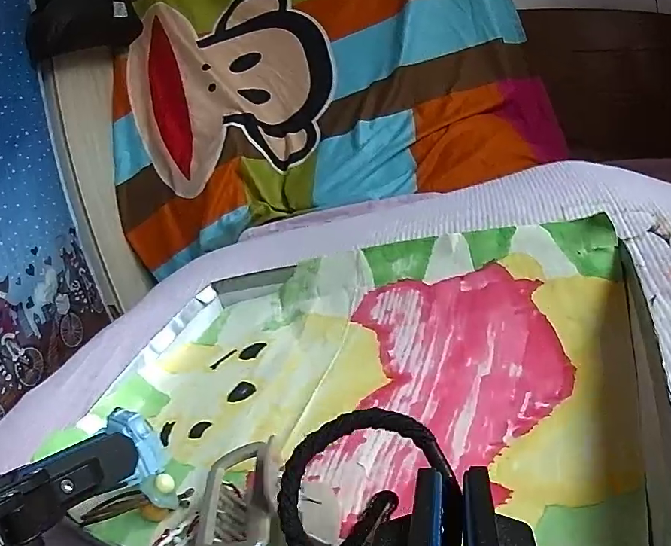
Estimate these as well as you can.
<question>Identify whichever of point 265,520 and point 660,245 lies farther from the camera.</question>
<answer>point 660,245</answer>
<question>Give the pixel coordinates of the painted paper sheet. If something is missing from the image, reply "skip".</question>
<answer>478,354</answer>
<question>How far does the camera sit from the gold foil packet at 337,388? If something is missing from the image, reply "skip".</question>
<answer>skip</answer>
